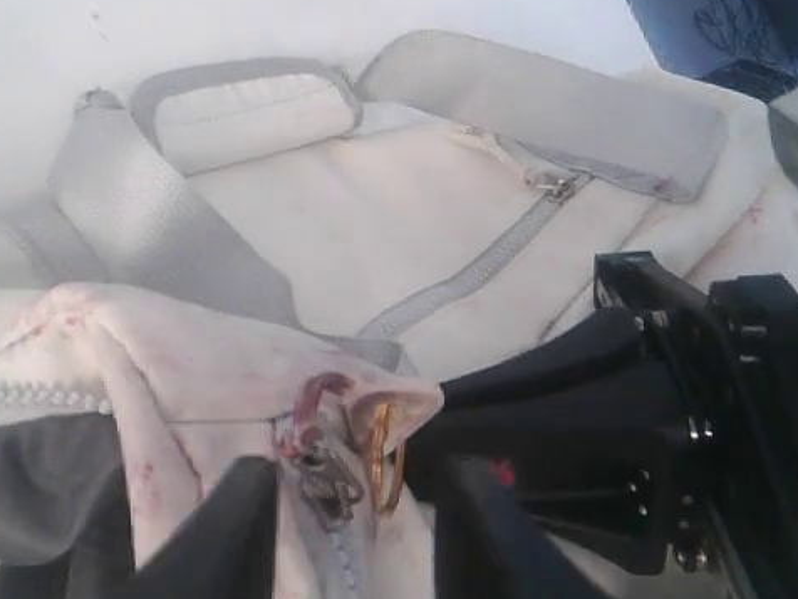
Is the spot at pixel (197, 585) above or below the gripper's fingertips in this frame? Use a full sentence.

In the frame, the spot at pixel (197, 585) is below the gripper's fingertips.

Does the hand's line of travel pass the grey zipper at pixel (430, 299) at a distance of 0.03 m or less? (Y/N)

N

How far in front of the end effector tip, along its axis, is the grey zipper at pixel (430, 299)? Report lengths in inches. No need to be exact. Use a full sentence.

In the pointing direction, the distance still to close between the jaws and the grey zipper at pixel (430, 299) is 7 in.

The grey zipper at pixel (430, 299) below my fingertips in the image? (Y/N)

N.

